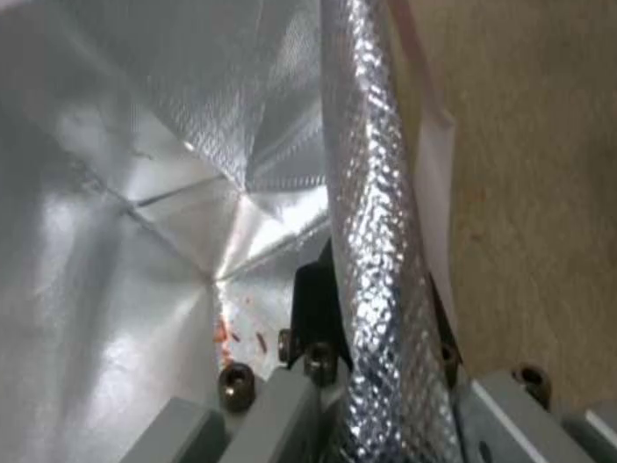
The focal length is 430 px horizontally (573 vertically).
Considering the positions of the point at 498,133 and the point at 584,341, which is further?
the point at 498,133

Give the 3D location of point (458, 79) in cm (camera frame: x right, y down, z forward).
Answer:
(23.5, -17.8, 66.2)

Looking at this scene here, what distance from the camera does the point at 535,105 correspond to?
0.600 m

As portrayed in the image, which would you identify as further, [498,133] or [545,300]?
[498,133]

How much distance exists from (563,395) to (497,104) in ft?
1.071

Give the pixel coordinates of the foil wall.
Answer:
(375, 185)

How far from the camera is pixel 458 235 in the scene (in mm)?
542

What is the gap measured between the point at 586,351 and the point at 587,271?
7.5cm

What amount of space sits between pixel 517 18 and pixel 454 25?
3.87 inches

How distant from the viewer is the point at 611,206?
50.5 centimetres

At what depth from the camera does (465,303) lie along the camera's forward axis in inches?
19.74

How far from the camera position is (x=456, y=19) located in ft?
2.362

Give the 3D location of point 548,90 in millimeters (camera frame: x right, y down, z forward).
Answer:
(347, -152, 604)

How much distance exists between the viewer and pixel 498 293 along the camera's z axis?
0.496 m

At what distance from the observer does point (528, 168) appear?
0.558m

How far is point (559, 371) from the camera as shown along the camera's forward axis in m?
0.442

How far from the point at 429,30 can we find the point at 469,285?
0.375 m
